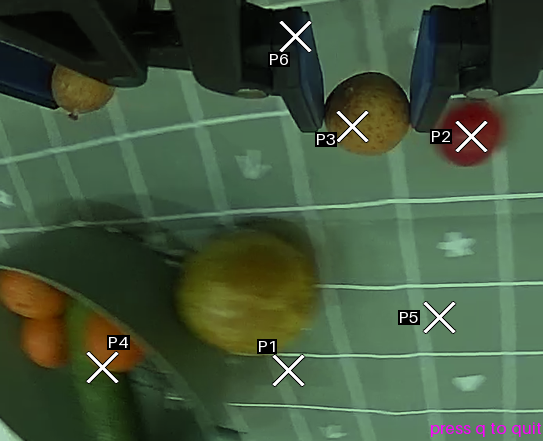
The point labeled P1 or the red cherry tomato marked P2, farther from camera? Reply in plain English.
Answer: The more distant is the point labeled P1.
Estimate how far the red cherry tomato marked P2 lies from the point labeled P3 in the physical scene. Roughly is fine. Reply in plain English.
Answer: About 102 mm apart.
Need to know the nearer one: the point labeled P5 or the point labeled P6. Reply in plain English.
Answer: The point labeled P6, I think.
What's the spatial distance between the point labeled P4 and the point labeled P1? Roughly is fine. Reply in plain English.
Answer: Estimated: 118 mm.
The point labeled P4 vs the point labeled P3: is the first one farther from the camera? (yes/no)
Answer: Yes.
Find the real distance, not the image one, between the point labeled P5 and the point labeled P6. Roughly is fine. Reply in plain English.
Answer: Best guess: 236 mm.
